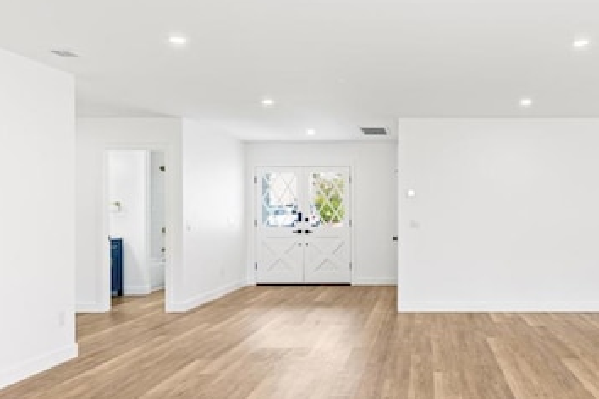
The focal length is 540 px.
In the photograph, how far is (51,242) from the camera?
4.99 m

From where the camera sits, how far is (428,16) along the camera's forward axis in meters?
3.32

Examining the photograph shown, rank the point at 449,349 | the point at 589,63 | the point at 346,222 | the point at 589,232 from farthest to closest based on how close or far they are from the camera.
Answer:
the point at 346,222 → the point at 589,232 → the point at 449,349 → the point at 589,63

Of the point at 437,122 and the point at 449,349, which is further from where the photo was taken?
the point at 437,122

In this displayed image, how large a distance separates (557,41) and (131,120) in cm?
562

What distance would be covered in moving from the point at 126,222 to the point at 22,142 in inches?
174

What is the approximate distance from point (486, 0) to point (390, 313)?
183 inches

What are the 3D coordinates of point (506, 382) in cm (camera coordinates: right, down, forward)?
(159, 141, 394)

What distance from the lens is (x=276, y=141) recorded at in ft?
32.1

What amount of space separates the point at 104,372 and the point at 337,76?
3195 millimetres

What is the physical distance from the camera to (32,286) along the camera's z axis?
15.6 feet

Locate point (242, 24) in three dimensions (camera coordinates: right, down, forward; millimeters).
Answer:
(-349, -1145, 3681)

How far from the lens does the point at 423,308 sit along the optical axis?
6.89m

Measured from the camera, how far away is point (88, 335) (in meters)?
6.08

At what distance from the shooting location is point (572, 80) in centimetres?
475

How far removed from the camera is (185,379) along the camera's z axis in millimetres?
4376

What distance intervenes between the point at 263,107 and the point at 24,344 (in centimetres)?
342

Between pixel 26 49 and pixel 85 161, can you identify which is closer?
pixel 26 49

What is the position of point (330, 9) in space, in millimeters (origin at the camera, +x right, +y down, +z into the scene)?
(204, -1144, 3306)

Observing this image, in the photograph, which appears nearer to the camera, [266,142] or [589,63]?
[589,63]

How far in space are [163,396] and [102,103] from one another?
3849 millimetres

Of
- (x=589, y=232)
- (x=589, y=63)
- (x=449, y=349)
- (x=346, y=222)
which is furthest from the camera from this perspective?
(x=346, y=222)

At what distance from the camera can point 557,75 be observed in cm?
460
